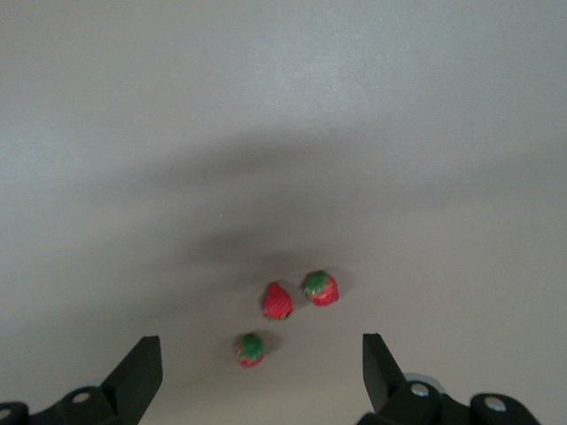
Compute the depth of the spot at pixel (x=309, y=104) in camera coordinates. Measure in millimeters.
roughly 298 millimeters
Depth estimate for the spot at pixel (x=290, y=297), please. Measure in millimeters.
roughly 355 millimeters
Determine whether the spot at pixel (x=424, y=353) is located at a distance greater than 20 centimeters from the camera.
yes
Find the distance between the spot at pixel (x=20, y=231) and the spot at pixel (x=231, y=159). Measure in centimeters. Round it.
roughly 23 centimeters
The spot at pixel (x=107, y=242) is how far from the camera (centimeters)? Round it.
roughly 34 centimeters
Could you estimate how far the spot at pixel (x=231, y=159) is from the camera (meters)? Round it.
roughly 0.31 meters
